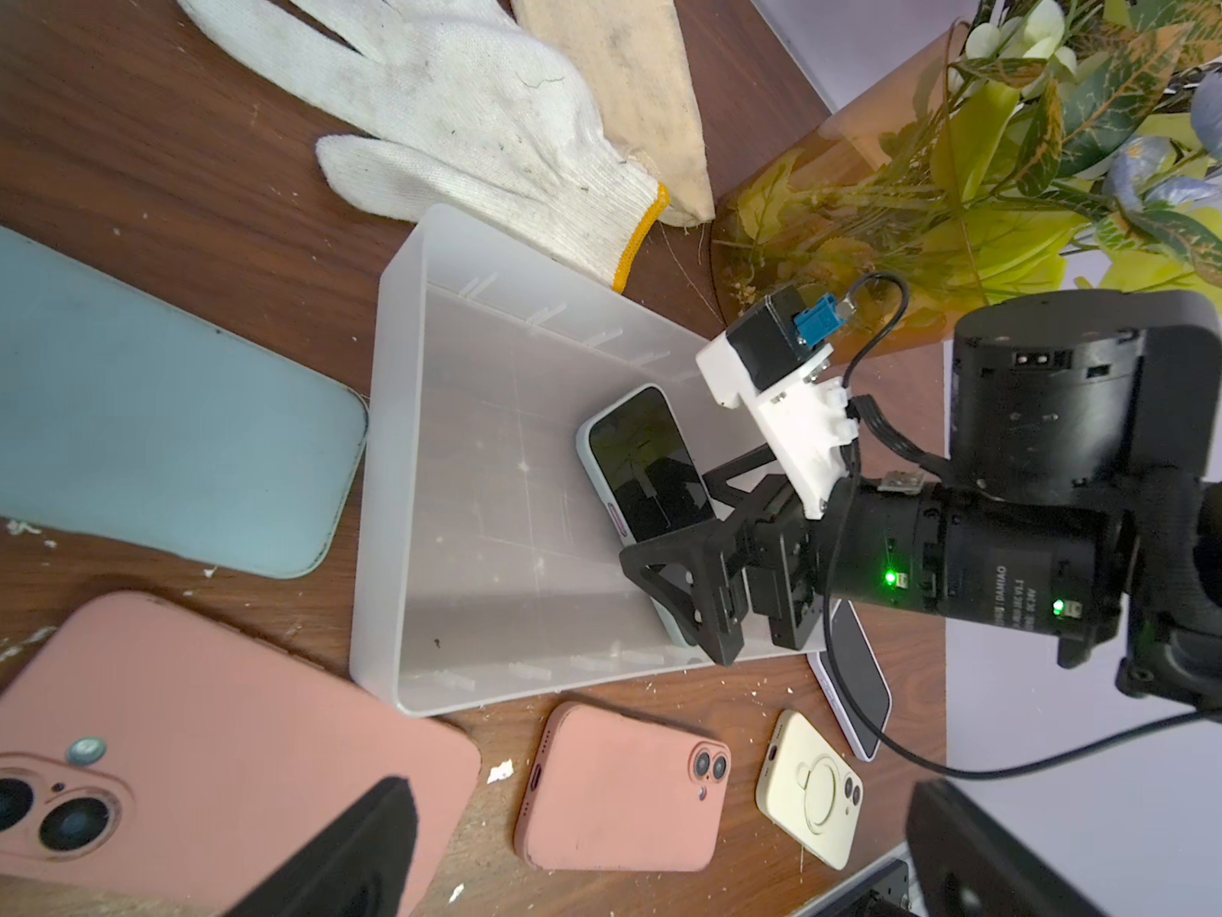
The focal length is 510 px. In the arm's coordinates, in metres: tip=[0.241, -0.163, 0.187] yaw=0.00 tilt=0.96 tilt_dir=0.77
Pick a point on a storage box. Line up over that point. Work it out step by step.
Storage box: at (499, 609)
Going straight down, the gripper lands at: (380, 665)
Error right in the picture: about 0.061 m
Error up in the picture: about 0.014 m
Picture right, in the arm's axes = (cos(yaw), sin(yaw)) = (cos(0.00), sin(0.00)) = (1.000, 0.000)
Picture up, in the arm's axes = (-sin(yaw), cos(yaw)) = (0.000, 1.000)
Move = error right * picture right + error up * picture up = 0.061 * (1.000, 0.000) + 0.014 * (0.000, 1.000) = (0.061, 0.014) m
Goal = tip + move = (0.241, -0.163) + (0.061, 0.014) = (0.302, -0.149) m
Length of the move = sqrt(0.061^2 + 0.014^2) = 0.063 m
Lined up before moving (within 0.02 m)? 0.063 >= 0.02, so no
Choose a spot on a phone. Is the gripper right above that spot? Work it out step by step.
Phone: at (626, 781)
Going straight down, the gripper lands at: (380, 665)
Error right in the picture: about 0.141 m
Error up in the picture: about -0.081 m
Picture right, in the arm's axes = (cos(yaw), sin(yaw)) = (cos(0.00), sin(0.00)) = (1.000, 0.000)
Picture up, in the arm's axes = (-sin(yaw), cos(yaw)) = (0.000, 1.000)
Move = error right * picture right + error up * picture up = 0.141 * (1.000, 0.000) + (-0.081) * (0.000, 1.000) = (0.141, -0.081) m
Goal = tip + move = (0.241, -0.163) + (0.141, -0.081) = (0.382, -0.244) m
Length of the move = sqrt(0.141^2 + (-0.081)^2) = 0.163 m
Lined up (within 0.02 m)? 0.163 >= 0.02, so no
